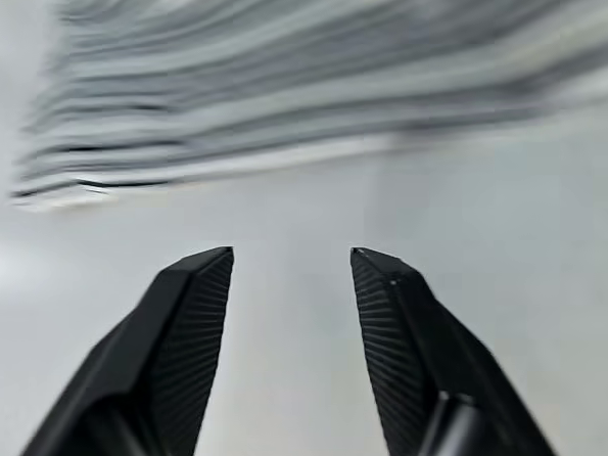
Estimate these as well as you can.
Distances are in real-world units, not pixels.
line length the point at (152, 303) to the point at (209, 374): 0.03 m
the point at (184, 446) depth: 0.06 m
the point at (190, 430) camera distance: 0.07 m
